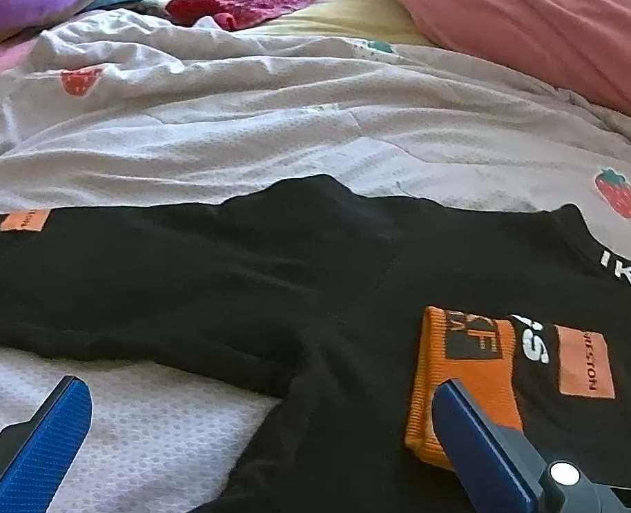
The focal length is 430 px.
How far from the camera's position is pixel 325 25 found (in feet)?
1.957

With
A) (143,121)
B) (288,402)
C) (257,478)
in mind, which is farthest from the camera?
(143,121)

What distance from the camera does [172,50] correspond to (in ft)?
1.460

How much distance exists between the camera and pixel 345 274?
0.233 meters

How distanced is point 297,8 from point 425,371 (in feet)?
2.252

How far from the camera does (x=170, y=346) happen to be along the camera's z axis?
0.191 meters

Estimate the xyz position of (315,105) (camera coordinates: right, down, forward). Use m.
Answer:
(0.003, -0.144, 0.389)

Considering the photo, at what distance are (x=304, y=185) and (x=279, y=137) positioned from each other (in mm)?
100

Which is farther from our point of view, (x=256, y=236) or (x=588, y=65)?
(x=588, y=65)

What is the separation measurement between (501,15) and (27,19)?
2.011 ft

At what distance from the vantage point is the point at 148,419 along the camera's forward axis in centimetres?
17.2

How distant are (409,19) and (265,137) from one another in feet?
1.493

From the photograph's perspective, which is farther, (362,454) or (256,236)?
(256,236)

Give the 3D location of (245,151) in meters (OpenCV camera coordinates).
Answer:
(-0.057, -0.087, 0.341)

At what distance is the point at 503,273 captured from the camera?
0.249m

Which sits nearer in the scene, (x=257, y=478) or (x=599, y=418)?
(x=257, y=478)

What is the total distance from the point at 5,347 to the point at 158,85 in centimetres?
30.4

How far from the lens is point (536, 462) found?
7.5cm

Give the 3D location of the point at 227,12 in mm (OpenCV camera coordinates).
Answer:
(-129, -390, 583)

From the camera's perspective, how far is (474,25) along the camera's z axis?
470 mm

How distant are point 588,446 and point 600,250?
0.159 m

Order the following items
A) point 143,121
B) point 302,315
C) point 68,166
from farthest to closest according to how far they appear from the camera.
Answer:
1. point 143,121
2. point 68,166
3. point 302,315

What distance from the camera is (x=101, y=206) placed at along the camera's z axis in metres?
0.291
